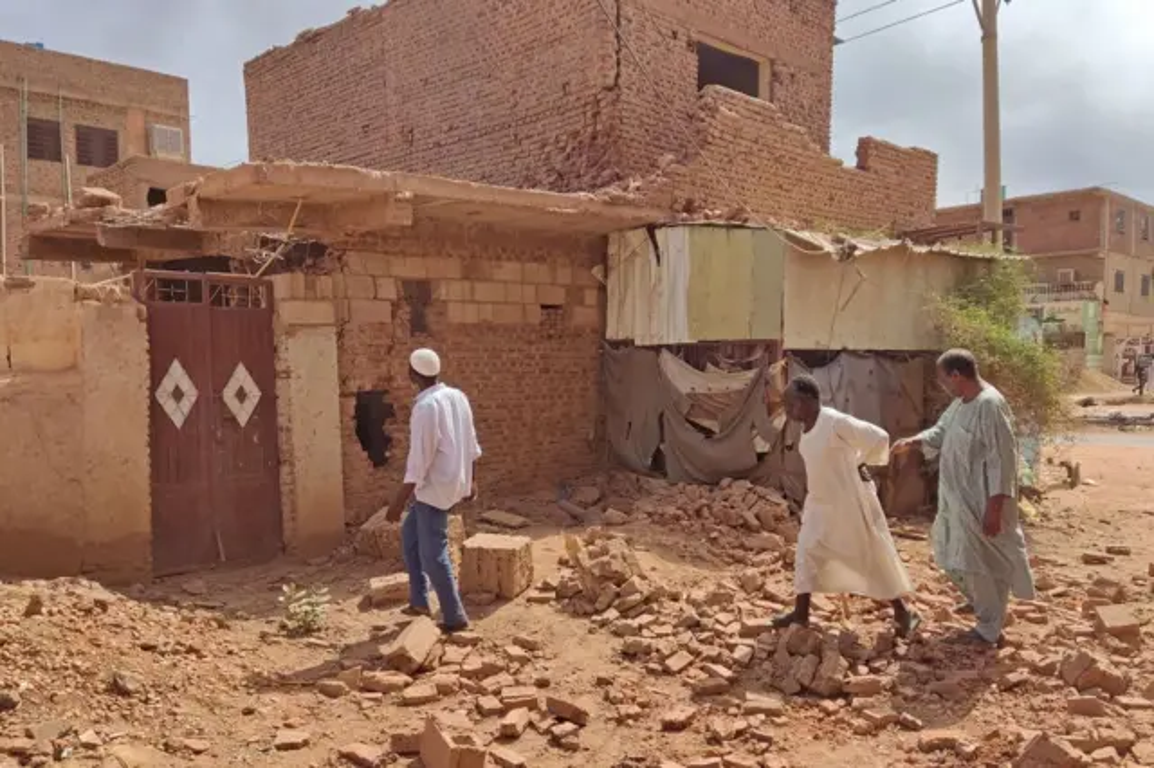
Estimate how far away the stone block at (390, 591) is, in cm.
612.9
